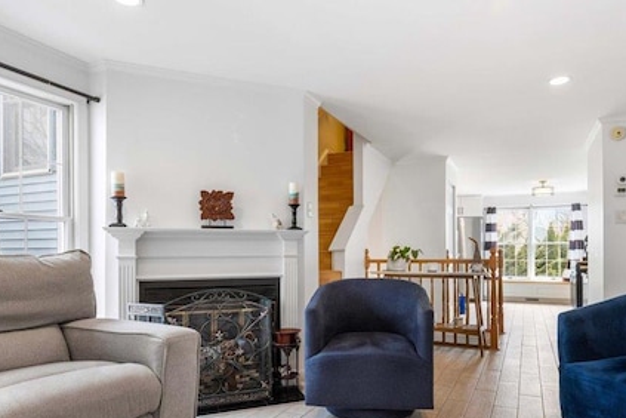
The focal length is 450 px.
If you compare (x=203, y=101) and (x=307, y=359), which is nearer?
(x=307, y=359)

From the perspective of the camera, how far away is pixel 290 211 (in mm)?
3695

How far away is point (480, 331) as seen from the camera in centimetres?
438

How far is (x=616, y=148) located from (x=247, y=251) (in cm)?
358

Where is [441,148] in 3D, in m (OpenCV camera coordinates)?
(1.63, -0.74, 5.63)

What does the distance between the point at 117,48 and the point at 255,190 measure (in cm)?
131

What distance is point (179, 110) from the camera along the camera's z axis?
355 cm

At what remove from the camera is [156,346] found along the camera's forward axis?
7.09 ft

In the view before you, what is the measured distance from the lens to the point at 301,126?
3.75 meters

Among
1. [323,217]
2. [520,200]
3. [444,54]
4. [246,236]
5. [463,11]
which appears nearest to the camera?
[463,11]

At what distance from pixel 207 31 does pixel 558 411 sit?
126 inches

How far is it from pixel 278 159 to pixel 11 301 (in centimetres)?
207

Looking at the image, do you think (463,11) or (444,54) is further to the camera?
(444,54)

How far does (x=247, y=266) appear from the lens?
3553 mm

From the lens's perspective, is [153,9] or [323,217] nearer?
[153,9]

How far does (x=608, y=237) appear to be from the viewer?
4.10 meters

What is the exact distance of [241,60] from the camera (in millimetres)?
3243

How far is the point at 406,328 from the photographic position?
289 cm

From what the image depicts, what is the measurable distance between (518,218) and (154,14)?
8.55 meters

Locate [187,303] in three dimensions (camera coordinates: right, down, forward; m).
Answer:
(-0.88, 0.67, 3.23)

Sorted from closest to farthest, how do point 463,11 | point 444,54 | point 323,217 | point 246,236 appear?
point 463,11 < point 444,54 < point 246,236 < point 323,217

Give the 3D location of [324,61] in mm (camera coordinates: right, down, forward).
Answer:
(92, -995, 3178)

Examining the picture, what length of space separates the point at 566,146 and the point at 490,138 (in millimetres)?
1050
